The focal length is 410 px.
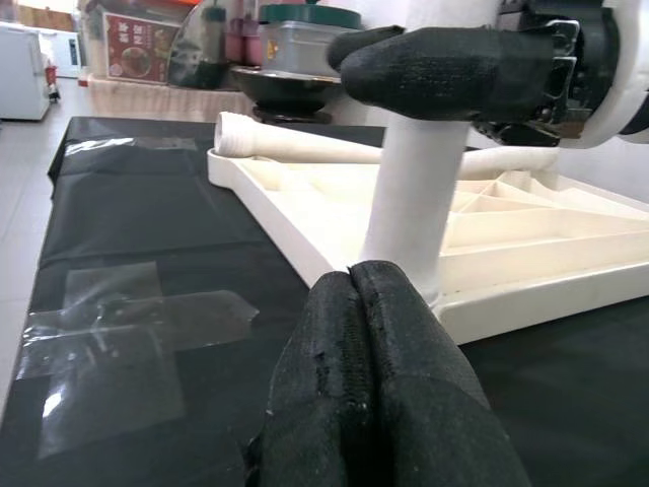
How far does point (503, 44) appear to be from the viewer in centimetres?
14.0

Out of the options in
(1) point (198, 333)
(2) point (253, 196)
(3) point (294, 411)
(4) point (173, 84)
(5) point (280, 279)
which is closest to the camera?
(3) point (294, 411)

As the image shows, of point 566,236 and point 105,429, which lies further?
point 566,236

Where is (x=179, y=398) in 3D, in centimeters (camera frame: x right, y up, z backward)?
(-7.4, -7.5, -20.5)

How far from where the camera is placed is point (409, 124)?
0.597 feet

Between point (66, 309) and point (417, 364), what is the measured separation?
26.3 centimetres

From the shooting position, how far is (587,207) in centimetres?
55.5

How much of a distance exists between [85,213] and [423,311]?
0.387 metres

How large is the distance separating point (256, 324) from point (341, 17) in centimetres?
108.2

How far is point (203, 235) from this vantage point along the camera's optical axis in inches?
14.26

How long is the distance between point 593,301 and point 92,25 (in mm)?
1363

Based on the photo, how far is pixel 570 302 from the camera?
1.006ft

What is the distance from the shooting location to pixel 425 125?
0.179m

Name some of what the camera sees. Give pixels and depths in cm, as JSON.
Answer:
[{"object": "leg", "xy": [416, 202], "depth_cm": 20.1}]

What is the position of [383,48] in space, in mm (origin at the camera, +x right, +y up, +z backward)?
(19, 70, -143)

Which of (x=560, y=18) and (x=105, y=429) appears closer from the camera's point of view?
(x=560, y=18)

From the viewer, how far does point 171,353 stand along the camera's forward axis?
23.2 cm

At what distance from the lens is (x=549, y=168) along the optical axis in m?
0.623
